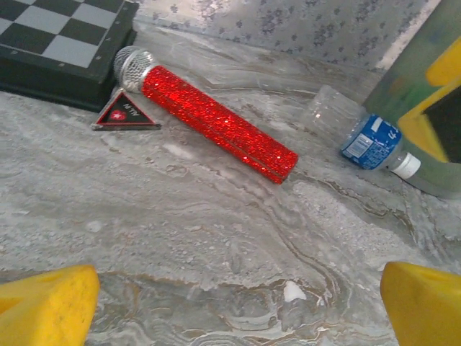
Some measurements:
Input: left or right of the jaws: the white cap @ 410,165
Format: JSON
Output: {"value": "right"}
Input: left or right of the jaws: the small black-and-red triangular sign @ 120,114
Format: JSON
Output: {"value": "left"}
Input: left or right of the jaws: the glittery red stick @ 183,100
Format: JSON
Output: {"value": "left"}
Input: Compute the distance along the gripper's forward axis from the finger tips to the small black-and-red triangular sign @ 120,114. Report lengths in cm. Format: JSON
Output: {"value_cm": 22.5}
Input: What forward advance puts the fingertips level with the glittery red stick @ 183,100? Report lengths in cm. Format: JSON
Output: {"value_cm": 23.5}
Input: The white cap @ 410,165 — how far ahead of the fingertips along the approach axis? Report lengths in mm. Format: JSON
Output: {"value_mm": 258}
